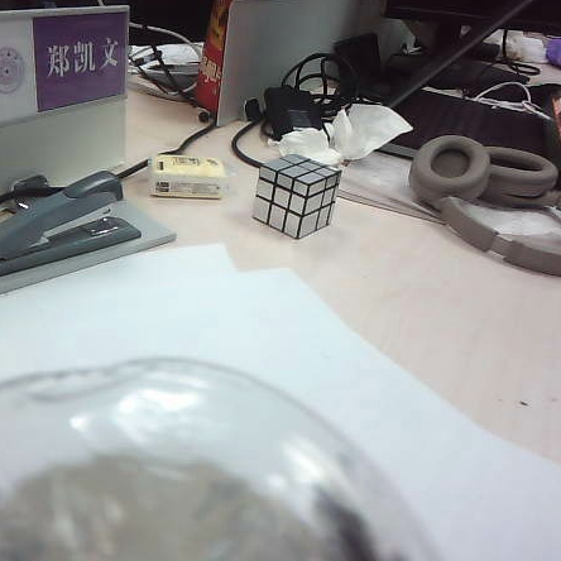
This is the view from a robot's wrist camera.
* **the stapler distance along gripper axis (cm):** 35.1
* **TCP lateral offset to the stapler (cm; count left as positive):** +10.6
